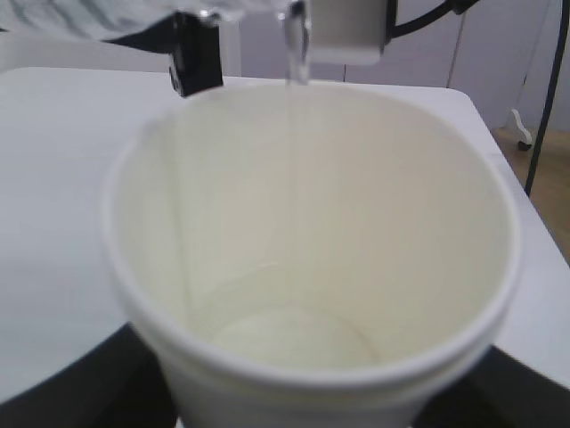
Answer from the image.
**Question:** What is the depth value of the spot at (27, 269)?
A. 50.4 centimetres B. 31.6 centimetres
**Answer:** B

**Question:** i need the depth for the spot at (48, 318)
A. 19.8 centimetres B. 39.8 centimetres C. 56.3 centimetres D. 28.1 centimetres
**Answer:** D

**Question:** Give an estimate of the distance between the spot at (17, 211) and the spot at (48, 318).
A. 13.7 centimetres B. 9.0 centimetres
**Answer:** A

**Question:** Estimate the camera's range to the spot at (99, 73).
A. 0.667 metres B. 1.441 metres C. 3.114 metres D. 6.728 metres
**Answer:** A

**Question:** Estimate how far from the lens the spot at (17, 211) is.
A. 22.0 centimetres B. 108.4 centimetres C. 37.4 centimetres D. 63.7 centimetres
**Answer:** C

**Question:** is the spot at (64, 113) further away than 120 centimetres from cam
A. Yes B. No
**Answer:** B

